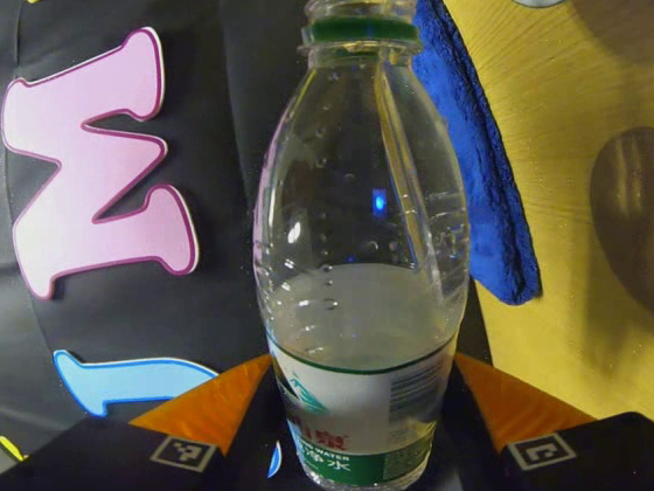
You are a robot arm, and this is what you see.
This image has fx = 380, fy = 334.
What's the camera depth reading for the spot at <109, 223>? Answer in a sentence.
It's about 16.0 inches away.
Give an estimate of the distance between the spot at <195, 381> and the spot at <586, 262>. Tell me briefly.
Approximately 17.0 inches.
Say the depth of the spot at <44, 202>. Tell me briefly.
Depth: 15.8 inches.
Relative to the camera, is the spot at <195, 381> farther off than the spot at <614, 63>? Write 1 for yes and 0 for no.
1
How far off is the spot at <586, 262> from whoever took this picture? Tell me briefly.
Around 6.5 inches.
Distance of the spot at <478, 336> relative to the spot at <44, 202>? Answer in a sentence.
I get 23.9 inches.
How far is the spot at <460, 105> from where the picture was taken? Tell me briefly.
About 9.5 inches from the camera.
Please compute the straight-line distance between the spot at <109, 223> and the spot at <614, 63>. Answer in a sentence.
I get 19.1 inches.
